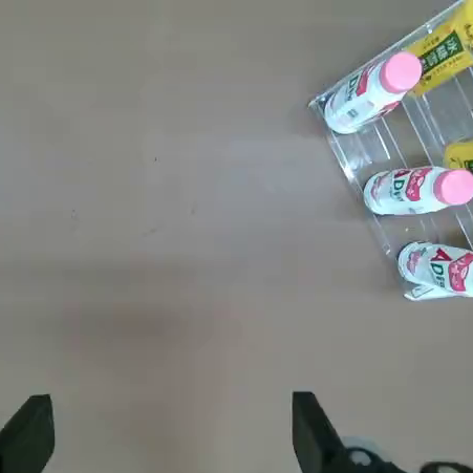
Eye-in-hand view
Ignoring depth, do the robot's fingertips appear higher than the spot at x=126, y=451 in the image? yes
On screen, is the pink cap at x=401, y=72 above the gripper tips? yes
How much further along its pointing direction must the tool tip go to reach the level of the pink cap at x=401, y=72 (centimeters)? 30.2
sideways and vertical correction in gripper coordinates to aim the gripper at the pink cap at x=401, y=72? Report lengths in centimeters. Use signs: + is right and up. [+22.4, +21.4]
